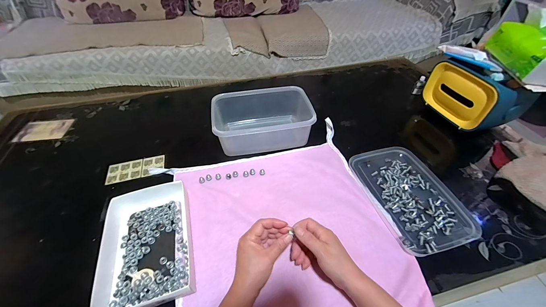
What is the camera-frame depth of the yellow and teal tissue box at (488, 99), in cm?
59.9
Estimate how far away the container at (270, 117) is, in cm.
60.2
